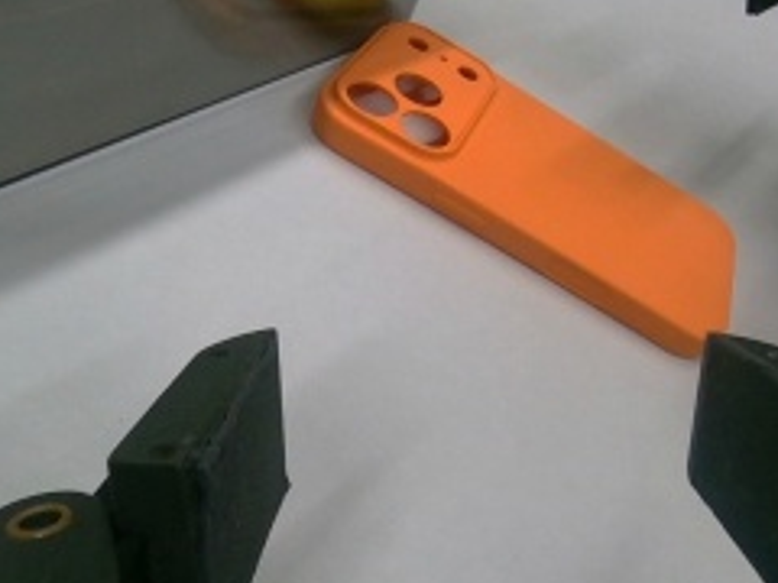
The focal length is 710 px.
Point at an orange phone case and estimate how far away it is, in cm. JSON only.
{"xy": [419, 114], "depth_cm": 22.7}
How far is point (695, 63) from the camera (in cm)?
35.9
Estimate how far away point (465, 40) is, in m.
0.288
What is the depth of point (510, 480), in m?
0.180
